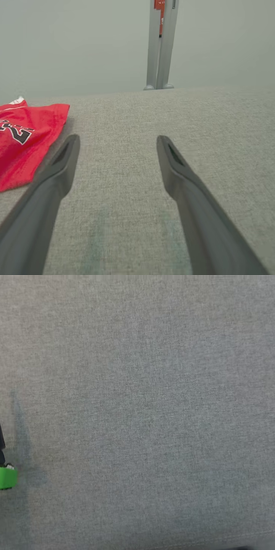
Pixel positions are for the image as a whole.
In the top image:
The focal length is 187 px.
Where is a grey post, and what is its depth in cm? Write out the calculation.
Position in the image: (160, 46)
Edge pixels: (148, 44), (172, 45)
Apparent size = √((172 − 148)² + (45 − 44)²) = 24 px
Physical size ≈ 7.7 cm
Depth = focal length × physical size ÷ apparent size = 187 × 7.7 ÷ 24 = 60.0 cm
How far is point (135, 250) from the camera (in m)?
0.12
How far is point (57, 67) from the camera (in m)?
0.58
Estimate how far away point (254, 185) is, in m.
0.15
